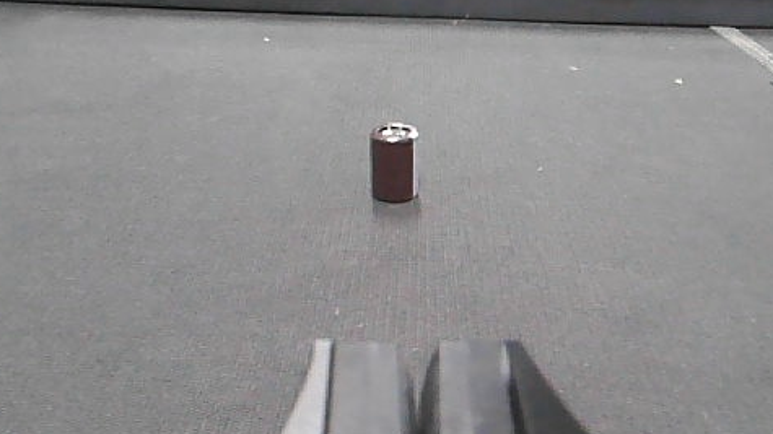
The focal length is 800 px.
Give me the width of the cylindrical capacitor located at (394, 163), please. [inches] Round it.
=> 1 in
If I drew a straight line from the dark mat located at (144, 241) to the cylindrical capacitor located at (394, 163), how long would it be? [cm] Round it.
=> 15 cm
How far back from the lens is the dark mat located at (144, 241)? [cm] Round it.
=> 44 cm
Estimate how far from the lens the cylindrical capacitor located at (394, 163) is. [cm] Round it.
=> 50 cm
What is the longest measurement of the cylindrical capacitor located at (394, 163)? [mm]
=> 52 mm
